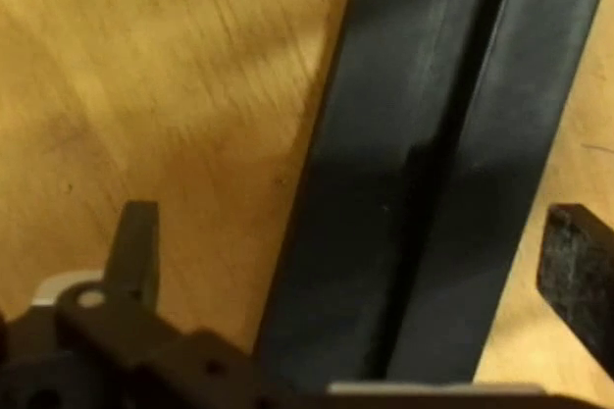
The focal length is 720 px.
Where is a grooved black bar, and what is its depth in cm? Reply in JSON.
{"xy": [473, 228], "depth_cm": 20.1}
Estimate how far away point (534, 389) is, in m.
0.099
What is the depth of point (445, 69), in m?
0.198
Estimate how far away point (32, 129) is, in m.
0.217
